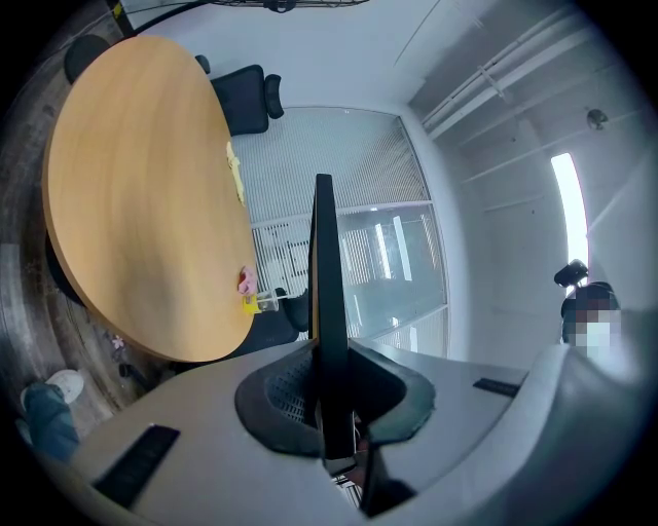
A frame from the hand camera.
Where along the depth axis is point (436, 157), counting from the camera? The depth is 1.44 m.
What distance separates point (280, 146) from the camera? Roughly 1.03 m from the viewpoint.
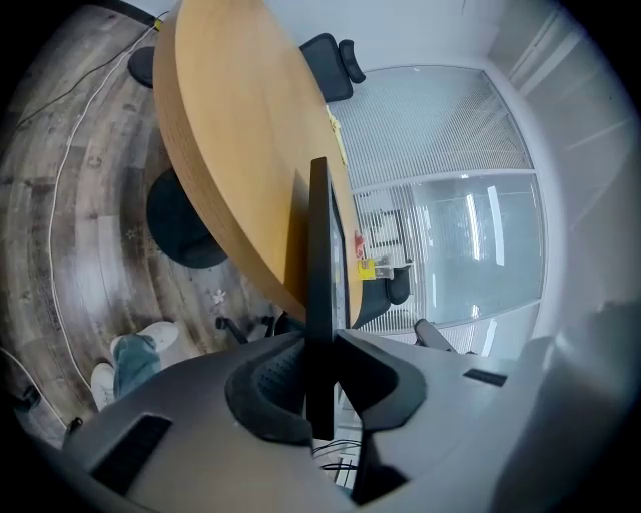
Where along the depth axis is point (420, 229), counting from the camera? The depth is 0.91 m.
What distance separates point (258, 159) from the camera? Roughly 0.09 m from the viewpoint.
